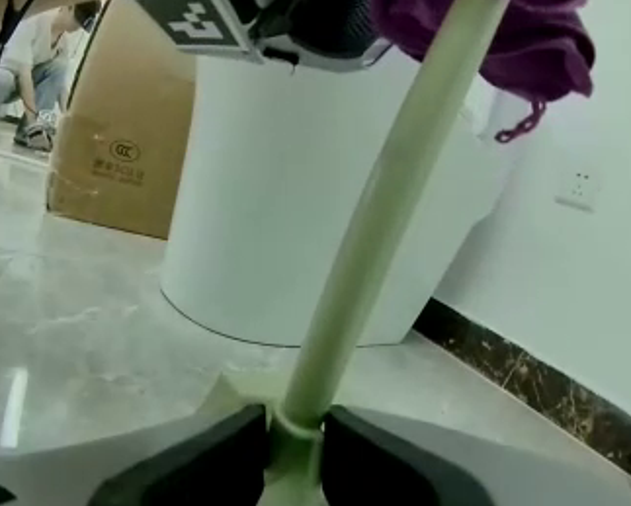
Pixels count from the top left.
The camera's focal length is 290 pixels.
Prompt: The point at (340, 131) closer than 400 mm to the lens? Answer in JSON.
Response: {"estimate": true}

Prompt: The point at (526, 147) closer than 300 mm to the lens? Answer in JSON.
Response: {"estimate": false}

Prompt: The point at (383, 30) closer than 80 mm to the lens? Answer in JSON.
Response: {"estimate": false}

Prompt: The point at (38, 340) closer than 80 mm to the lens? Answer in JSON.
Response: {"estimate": false}

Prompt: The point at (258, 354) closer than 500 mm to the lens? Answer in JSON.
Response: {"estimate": true}

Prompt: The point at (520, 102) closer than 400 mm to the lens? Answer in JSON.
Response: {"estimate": false}

